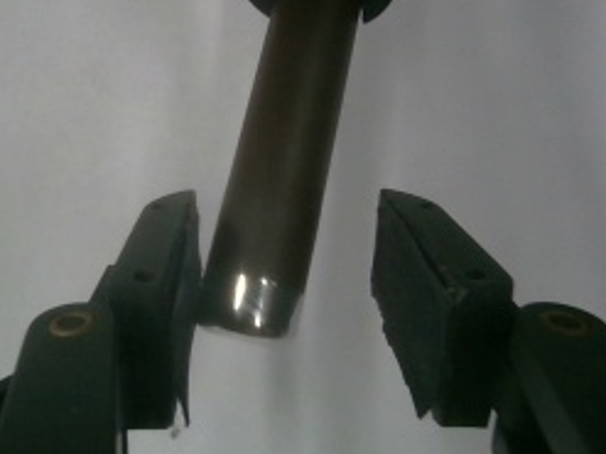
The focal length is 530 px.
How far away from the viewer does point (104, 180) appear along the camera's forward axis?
6.46 inches

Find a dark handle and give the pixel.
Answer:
(285, 153)

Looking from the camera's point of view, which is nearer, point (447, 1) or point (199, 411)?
point (199, 411)

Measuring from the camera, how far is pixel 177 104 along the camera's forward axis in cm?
16.9

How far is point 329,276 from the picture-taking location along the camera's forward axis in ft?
0.51

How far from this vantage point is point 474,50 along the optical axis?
168mm

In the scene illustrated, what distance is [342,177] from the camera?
161 mm

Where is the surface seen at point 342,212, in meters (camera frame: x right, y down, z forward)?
(0.011, -0.004, 0.159)

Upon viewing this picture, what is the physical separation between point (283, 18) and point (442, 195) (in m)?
0.08

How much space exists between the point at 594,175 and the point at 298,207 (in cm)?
10.2

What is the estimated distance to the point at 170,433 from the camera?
5.78 inches

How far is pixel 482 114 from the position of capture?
164 mm

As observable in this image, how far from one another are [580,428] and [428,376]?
0.03 m

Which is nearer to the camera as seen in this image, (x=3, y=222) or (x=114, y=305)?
(x=114, y=305)

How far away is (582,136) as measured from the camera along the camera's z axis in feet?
0.53

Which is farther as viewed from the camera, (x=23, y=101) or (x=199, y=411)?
(x=23, y=101)

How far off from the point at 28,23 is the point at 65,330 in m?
0.16

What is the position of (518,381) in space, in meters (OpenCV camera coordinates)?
(0.026, 0.019, 0.070)
